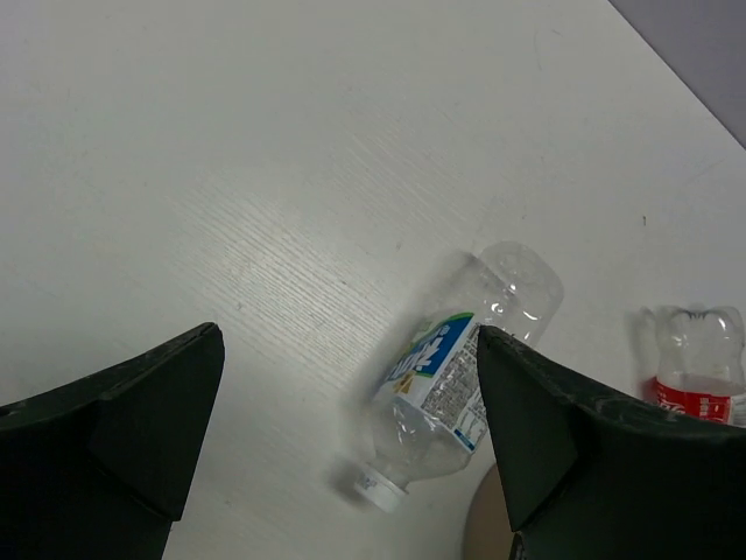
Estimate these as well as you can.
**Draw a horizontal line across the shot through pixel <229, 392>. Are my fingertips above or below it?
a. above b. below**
a

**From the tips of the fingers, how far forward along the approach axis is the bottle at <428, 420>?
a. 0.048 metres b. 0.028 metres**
b

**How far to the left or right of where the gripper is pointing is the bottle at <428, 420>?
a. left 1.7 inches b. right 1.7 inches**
b

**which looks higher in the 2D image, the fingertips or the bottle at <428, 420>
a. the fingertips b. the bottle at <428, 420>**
a

